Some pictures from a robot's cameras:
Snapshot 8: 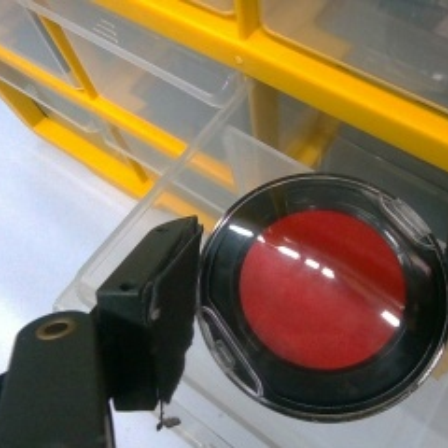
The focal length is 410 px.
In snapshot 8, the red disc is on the right.
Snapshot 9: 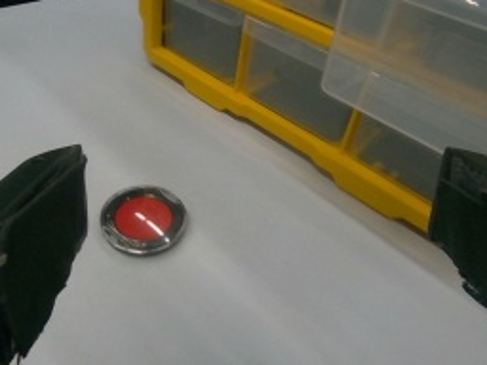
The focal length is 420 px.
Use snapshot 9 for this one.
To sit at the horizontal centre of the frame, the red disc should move right.
